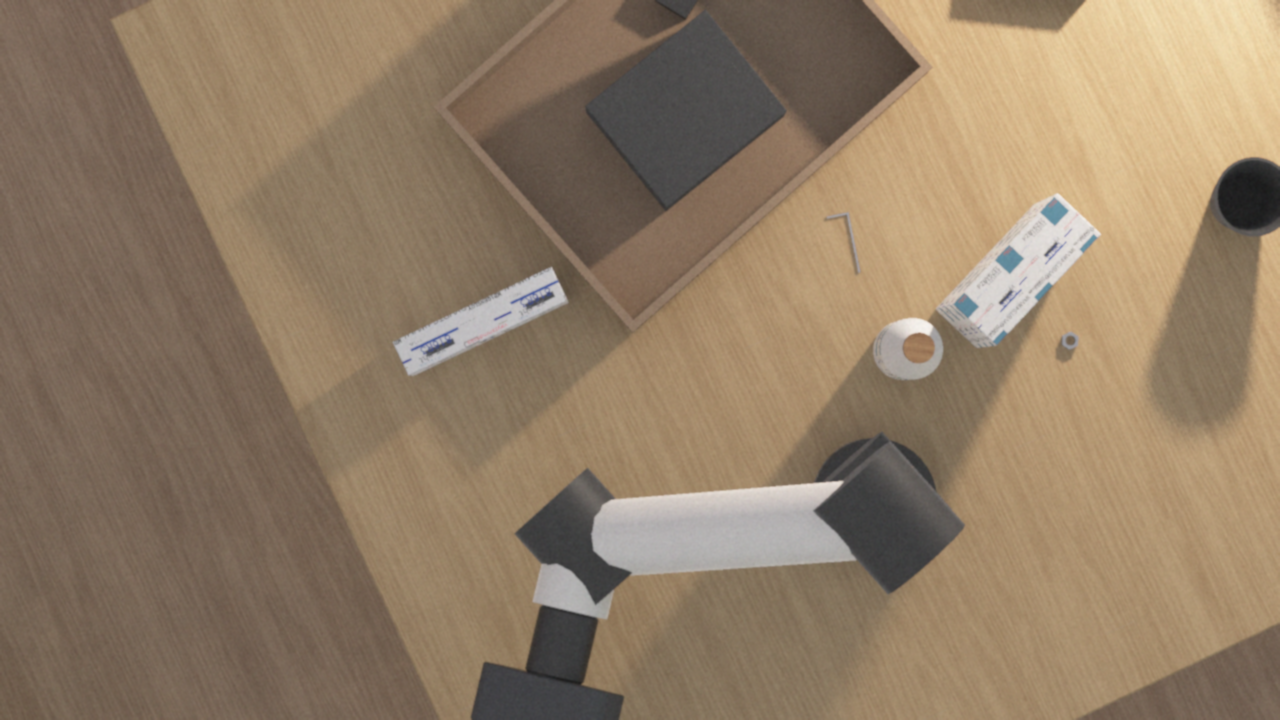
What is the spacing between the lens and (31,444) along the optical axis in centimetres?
462.9

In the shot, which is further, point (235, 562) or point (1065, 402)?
point (235, 562)

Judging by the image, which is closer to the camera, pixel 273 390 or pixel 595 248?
pixel 595 248

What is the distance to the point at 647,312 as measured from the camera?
151.28 inches

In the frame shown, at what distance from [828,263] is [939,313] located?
12.4 centimetres

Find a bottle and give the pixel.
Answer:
(908, 349)

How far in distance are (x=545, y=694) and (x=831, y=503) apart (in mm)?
370

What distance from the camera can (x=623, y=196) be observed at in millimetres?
3915

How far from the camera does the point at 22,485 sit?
4.628 m

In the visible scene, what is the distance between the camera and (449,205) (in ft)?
12.855

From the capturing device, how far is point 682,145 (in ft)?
12.536

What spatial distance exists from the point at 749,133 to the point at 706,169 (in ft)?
0.183

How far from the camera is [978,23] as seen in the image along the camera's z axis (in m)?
3.920

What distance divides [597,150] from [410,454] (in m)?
0.363

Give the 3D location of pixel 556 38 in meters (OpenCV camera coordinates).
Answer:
(-0.085, -0.327, 3.917)

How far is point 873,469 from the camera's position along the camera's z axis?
3.510 meters

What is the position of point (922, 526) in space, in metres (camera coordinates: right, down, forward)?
(0.258, 0.152, 3.509)

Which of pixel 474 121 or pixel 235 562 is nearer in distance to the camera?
pixel 474 121
